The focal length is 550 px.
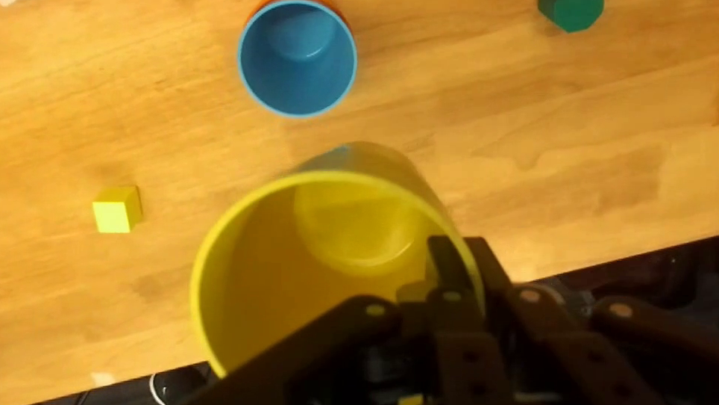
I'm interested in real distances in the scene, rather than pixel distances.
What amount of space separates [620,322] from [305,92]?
0.317 meters

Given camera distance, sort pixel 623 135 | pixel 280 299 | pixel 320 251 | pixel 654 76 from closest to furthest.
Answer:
1. pixel 280 299
2. pixel 320 251
3. pixel 654 76
4. pixel 623 135

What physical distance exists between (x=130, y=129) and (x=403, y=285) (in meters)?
0.376

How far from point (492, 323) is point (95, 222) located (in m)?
0.505

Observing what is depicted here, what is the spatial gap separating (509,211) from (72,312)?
1.618ft

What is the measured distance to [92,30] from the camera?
1.444 feet

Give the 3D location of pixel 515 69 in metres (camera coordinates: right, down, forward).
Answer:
(0.137, -0.117, 0.487)

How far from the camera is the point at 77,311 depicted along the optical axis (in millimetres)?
608

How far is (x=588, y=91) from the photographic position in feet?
1.655

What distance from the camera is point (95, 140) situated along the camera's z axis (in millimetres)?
494

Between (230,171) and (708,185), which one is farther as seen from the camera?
(708,185)

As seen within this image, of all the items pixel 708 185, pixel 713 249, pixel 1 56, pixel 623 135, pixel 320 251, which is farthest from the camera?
pixel 713 249

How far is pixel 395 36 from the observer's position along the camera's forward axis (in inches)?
18.16

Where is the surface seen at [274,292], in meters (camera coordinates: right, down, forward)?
(-0.029, 0.031, 0.187)

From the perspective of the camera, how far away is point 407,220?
0.220 meters

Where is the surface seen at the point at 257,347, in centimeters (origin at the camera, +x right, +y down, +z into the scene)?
(-3.0, 4.3, 16.2)

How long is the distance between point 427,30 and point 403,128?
92mm

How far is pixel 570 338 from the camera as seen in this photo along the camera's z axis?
103 millimetres

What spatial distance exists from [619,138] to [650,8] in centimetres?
12.3

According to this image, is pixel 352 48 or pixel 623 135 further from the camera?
pixel 623 135

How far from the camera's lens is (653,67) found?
0.496 metres

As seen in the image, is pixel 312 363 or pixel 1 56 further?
pixel 1 56

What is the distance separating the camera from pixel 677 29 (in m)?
0.478
